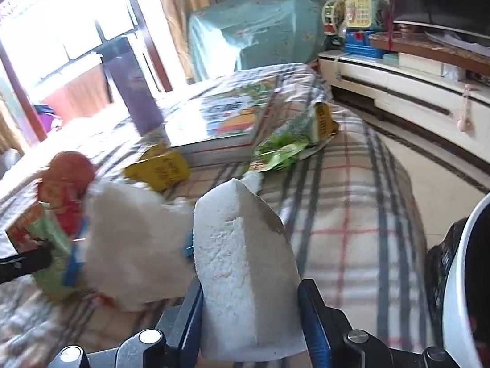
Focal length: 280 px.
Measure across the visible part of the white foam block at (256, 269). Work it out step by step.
Real size ≈ 4.4 cm
Edge pixels: (196, 274), (296, 266)
Size in the image = √((296 - 196)² + (274 - 266)²) = 100 px
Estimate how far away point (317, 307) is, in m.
0.094
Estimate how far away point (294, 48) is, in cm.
142.8
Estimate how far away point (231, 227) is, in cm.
11.5
